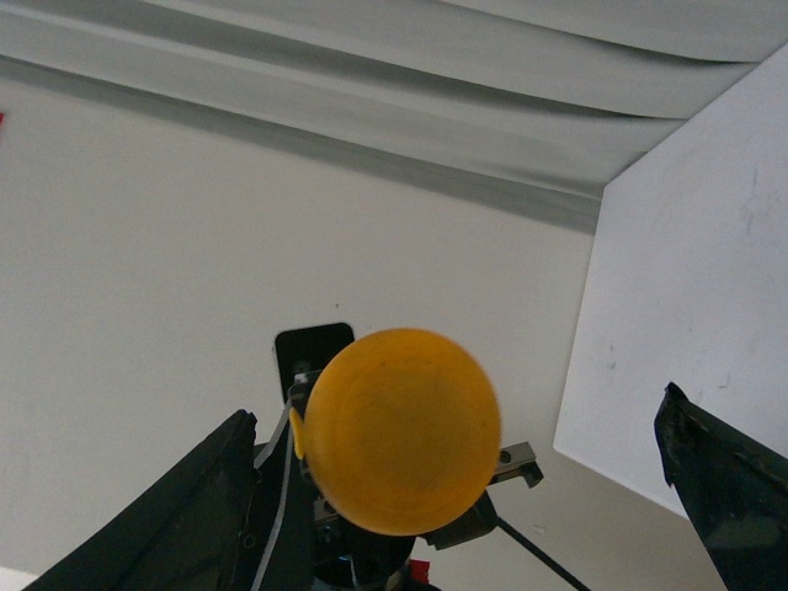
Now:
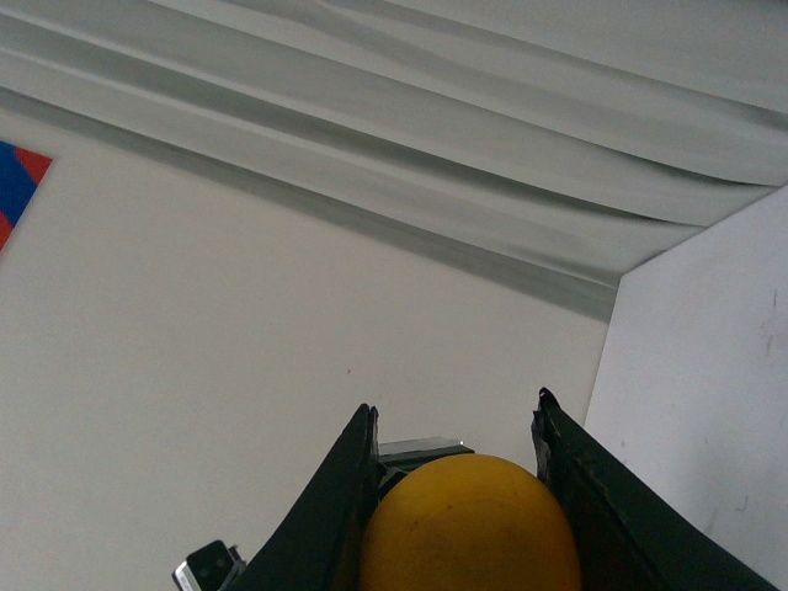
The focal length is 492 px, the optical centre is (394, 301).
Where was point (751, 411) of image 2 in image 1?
[735, 293]
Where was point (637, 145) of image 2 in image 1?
[610, 29]
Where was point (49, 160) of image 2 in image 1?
[3, 116]
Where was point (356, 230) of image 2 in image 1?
[332, 162]
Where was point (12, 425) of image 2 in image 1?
[8, 388]
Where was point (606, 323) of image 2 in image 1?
[591, 234]
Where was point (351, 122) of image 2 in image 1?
[312, 36]
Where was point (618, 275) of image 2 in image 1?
[601, 185]
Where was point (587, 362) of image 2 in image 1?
[575, 276]
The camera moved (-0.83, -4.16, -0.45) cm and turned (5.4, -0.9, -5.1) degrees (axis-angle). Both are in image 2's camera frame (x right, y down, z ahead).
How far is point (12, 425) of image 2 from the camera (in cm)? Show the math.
Match in image 1: (8, 388)
Lens distortion: small
Without the rotation = (8, 388) rotated by (-5.4, 0.9, 5.1) degrees = (5, 400)
Shift in y = 400 - 425 = -25 px
Pixels from centre = 400 - 301 = 99 px
Depth = (focal length · move down - pixels from centre · move ahead) / shift = (492 · (-4.16) - 99 · (-0.45)) / (-25) = (-2046.72 - (-44.55)) / (-25) = -2002.17 / (-25) = 80.1 cm
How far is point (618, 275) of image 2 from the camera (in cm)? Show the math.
Match in image 1: (601, 185)
Lens distortion: small
Without the rotation = (601, 185) rotated by (-5.4, 0.9, 5.1) degrees = (614, 251)
Shift in y = 251 - 275 = -24 px
Pixels from centre = 251 - 301 = -50 px
Depth = (focal length · move down - pixels from centre · move ahead) / shift = (492 · (-4.16) - (-50) · (-0.45)) / (-24) = (-2046.72 - 22.5) / (-24) = -2069.22 / (-24) = 86.2 cm
